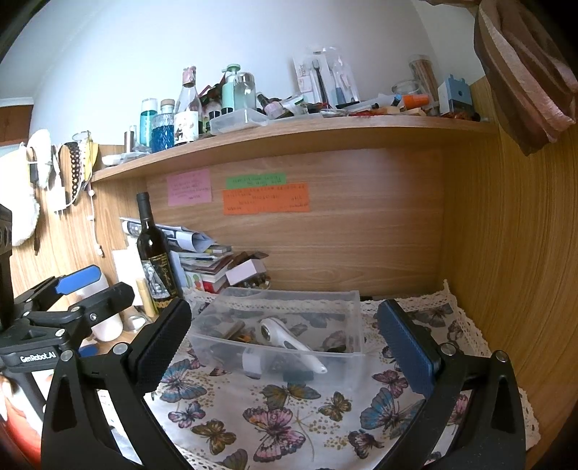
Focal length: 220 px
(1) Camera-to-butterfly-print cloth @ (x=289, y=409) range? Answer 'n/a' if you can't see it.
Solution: It's roughly 224mm from the lens.
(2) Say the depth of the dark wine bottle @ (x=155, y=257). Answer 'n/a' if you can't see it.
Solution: It's 387mm away.
